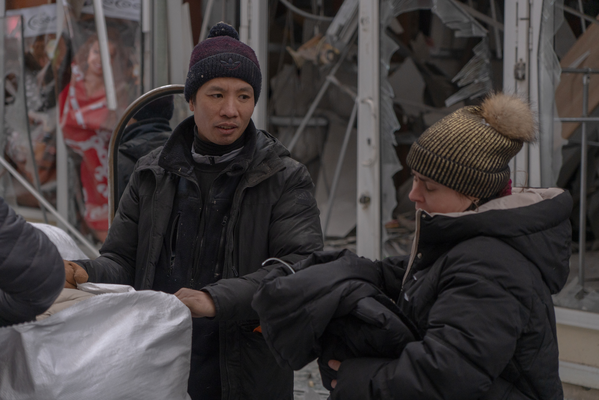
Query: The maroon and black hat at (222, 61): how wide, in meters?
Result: 0.215 m
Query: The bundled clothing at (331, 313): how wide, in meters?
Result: 0.430 m
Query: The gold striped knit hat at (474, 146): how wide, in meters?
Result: 0.246 m
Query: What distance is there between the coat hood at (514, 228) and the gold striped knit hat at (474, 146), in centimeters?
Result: 25.4 cm
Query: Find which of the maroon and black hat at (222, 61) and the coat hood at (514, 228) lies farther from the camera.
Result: The maroon and black hat
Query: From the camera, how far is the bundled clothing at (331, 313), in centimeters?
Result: 221.2 cm
